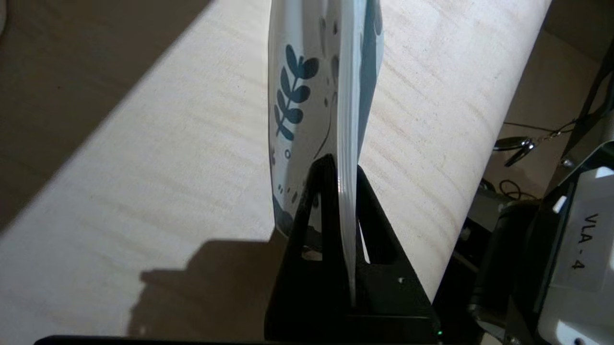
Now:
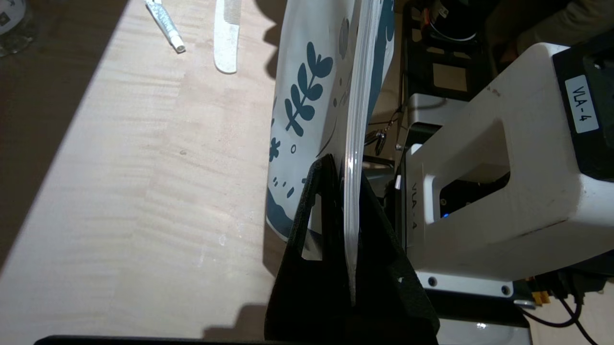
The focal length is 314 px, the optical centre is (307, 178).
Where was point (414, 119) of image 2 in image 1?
[610, 137]
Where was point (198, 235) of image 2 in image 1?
[370, 157]
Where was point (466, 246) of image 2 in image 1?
out of view
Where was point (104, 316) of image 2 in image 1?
[228, 210]
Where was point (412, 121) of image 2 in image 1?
[606, 140]
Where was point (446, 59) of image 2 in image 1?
out of view
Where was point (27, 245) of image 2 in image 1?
[163, 79]
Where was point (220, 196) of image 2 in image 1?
[410, 120]
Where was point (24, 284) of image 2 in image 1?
[145, 126]
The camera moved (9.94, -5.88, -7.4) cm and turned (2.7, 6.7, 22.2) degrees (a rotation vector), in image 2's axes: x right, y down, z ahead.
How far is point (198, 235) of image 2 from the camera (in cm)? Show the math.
Match in image 1: (370, 157)
Lens distortion: small
Without the rotation = (370, 157) rotated by (-2.7, -6.7, -22.2) degrees = (324, 157)
Parallax in x = 324 - 198 = 126 px
Pixels from centre = 324 - 307 = 17 px
Depth = (focal length * move right - pixels from centre * move ahead) / parallax = (314 * 9.94 - 17 * (-7.4)) / 126 = (3121.16 - (-125.8)) / 126 = 3246.96 / 126 = 25.8 cm
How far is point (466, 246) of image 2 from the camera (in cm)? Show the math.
Match in image 1: out of view, so can't triangulate
Estimated depth ≈ 28.1 cm
